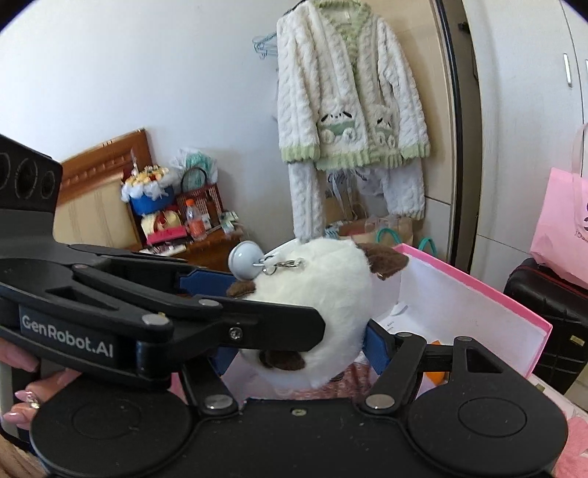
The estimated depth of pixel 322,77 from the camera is 73.2 cm.
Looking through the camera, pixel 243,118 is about 125.3 cm away.
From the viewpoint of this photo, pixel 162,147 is 115.0 cm away.
